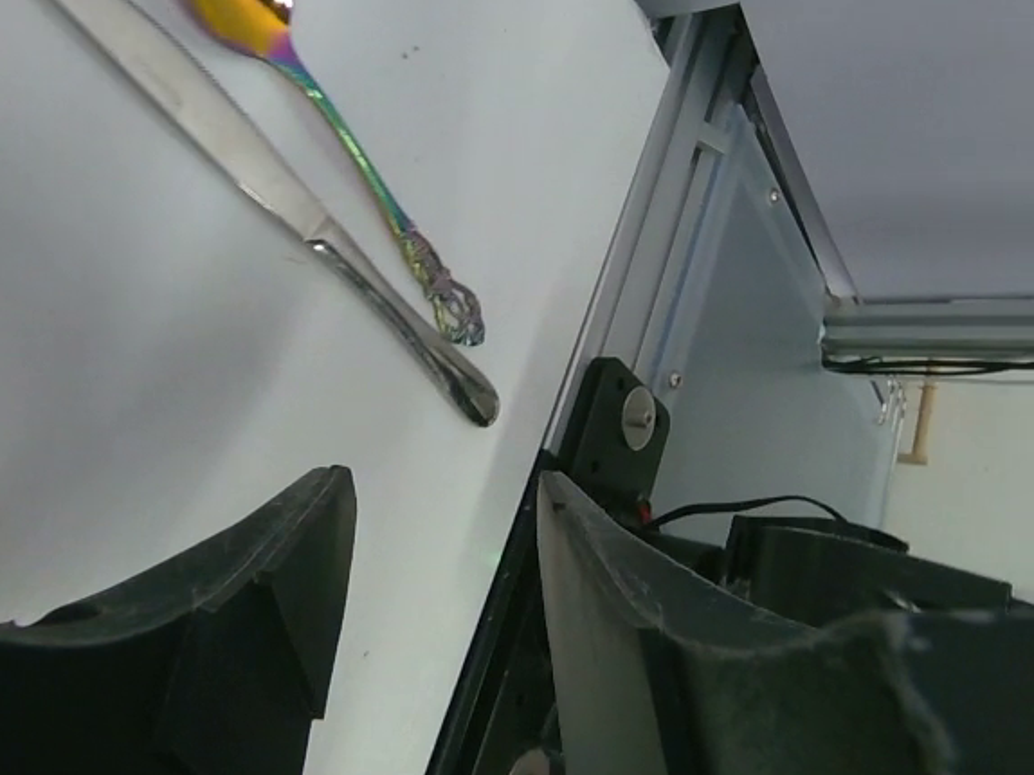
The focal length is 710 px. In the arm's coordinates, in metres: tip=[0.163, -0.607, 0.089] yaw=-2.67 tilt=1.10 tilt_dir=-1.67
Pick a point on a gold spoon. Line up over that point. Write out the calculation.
Gold spoon: at (244, 0)
Going straight down, the gripper lands at: (271, 452)
Gap right in the picture ≈ -0.017 m
Gap up in the picture ≈ 0.113 m
Picture right, in the arm's axes = (cos(yaw), sin(yaw)) = (cos(-2.67), sin(-2.67)) = (-0.891, -0.454)
Picture up, in the arm's axes = (-sin(yaw), cos(yaw)) = (0.454, -0.891)
Move = gap right · picture right + gap up · picture up = -0.017 · (-0.891, -0.454) + 0.113 · (0.454, -0.891) = (0.066, -0.093) m
Goal = tip + move = (0.163, -0.607) + (0.066, -0.093) = (0.229, -0.700) m
Distance to move = √(0.066² + (-0.093)²) = 0.114 m
Lined up already (within 0.02 m)? 0.114 ≥ 0.02, so no
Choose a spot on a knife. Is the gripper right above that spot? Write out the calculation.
Knife: at (155, 62)
Going straight down, the gripper lands at: (271, 452)
Gap right in the picture ≈ -0.035 m
Gap up in the picture ≈ 0.095 m
Picture right, in the arm's axes = (cos(yaw), sin(yaw)) = (cos(-2.67), sin(-2.67)) = (-0.891, -0.454)
Picture up, in the arm's axes = (-sin(yaw), cos(yaw)) = (0.454, -0.891)
Move = gap right · picture right + gap up · picture up = -0.035 · (-0.891, -0.454) + 0.095 · (0.454, -0.891) = (0.074, -0.069) m
Goal = tip + move = (0.163, -0.607) + (0.074, -0.069) = (0.237, -0.676) m
Distance to move = √(0.074² + (-0.069)²) = 0.101 m
Lined up (within 0.02 m)? 0.101 ≥ 0.02, so no
